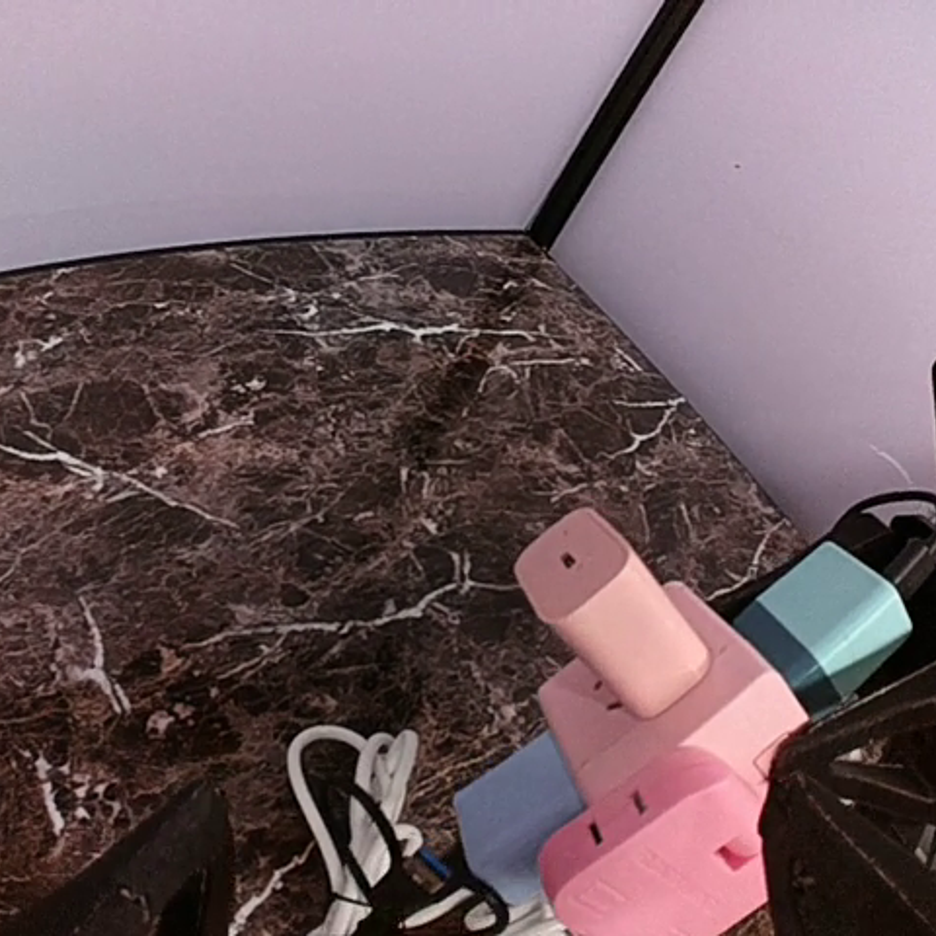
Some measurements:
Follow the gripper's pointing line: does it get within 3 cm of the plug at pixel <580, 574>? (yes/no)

yes

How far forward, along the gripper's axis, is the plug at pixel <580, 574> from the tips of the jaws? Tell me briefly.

7.2 cm along the approach axis.

